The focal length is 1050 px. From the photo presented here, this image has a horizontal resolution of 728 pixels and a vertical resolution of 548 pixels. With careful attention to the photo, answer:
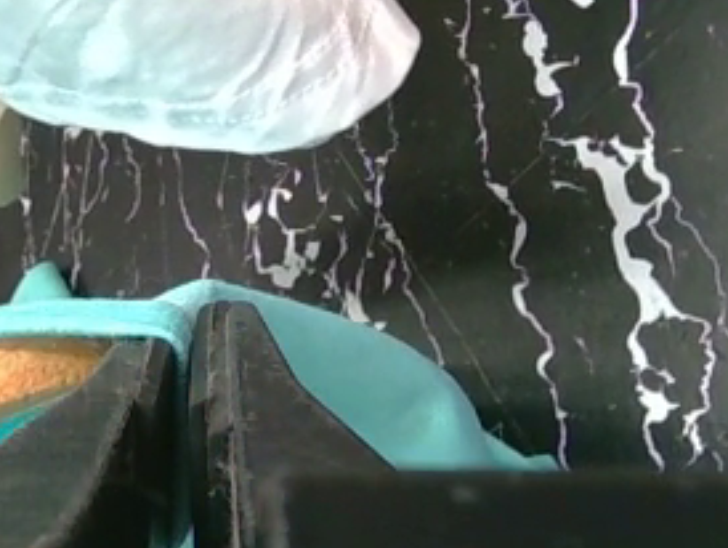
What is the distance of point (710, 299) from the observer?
1.015 feet

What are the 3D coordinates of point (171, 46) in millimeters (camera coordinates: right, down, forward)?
(-37, -44, 197)

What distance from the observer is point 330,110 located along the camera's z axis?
0.222 metres

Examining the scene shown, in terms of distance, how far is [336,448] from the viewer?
9.2cm

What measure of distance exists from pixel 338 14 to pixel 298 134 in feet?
0.089

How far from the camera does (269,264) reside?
402mm

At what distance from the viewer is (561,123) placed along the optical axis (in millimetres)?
343

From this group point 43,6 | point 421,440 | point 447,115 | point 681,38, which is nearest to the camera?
point 43,6

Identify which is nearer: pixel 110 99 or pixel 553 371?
pixel 110 99

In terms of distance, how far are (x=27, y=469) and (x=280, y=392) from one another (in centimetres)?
2.9

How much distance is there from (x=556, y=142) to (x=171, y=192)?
173 mm

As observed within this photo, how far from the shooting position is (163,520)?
0.380ft

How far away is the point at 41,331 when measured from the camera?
0.128m

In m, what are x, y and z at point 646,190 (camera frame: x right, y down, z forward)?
(0.084, -0.026, 0.324)

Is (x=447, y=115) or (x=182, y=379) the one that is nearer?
(x=182, y=379)

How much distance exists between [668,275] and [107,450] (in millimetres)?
254

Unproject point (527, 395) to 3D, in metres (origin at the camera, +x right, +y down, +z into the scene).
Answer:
(0.050, 0.037, 0.336)

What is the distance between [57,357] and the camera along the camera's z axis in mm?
128

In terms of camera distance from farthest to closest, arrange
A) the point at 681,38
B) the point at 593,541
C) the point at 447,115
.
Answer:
the point at 447,115 → the point at 681,38 → the point at 593,541

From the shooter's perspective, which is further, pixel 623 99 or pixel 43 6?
pixel 623 99

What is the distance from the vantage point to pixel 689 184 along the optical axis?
0.317 meters

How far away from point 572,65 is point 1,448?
0.285 meters
